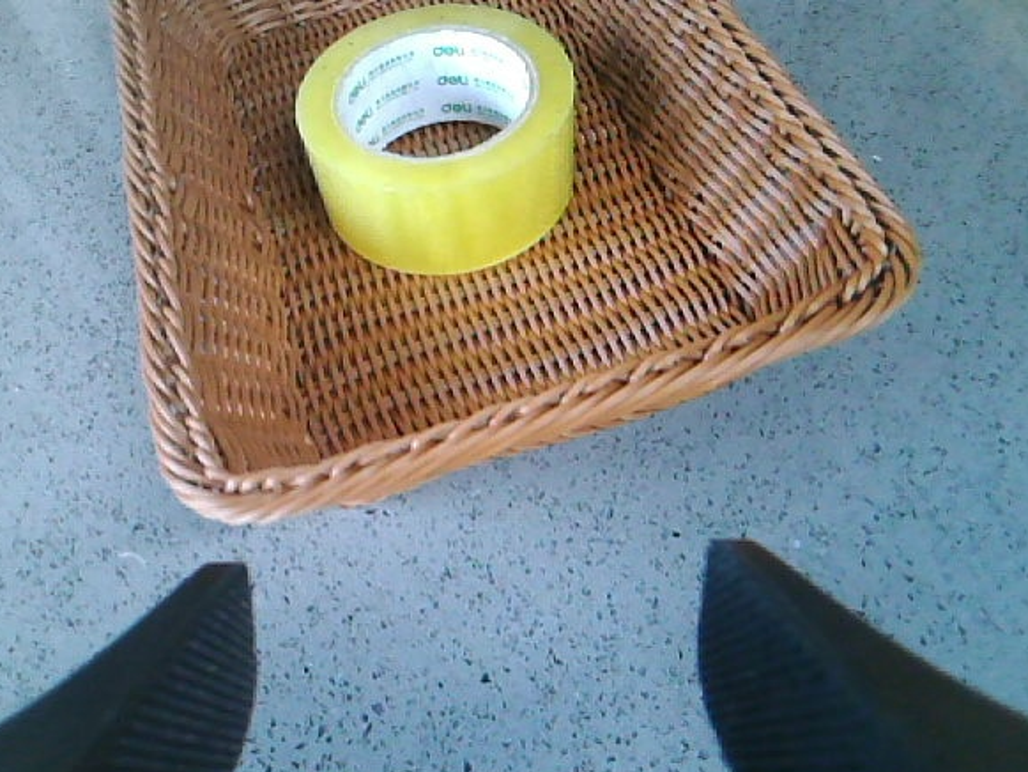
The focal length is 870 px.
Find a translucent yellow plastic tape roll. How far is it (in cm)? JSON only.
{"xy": [423, 66], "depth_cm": 37.5}
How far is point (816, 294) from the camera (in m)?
0.268
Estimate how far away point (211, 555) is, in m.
0.308
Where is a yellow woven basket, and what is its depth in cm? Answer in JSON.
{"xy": [728, 243], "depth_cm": 33.8}
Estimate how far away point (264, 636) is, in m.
0.290
